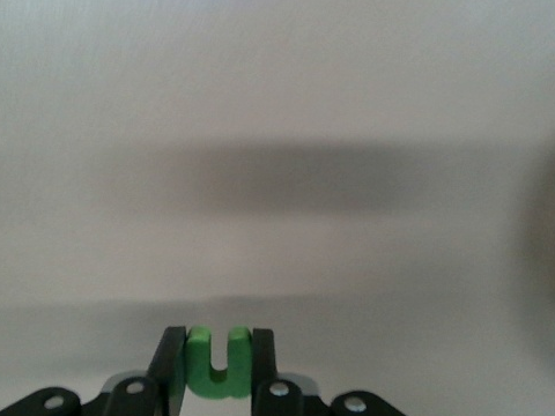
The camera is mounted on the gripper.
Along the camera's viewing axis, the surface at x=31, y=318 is 7.6 inches out.
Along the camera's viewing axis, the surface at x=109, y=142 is 6.9 inches out.
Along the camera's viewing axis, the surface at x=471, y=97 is 7.4 inches out.
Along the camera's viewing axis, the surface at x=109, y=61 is 6.5 inches out.
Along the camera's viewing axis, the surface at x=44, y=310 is 7.6 inches out.
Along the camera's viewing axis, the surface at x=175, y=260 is 7.6 inches out.
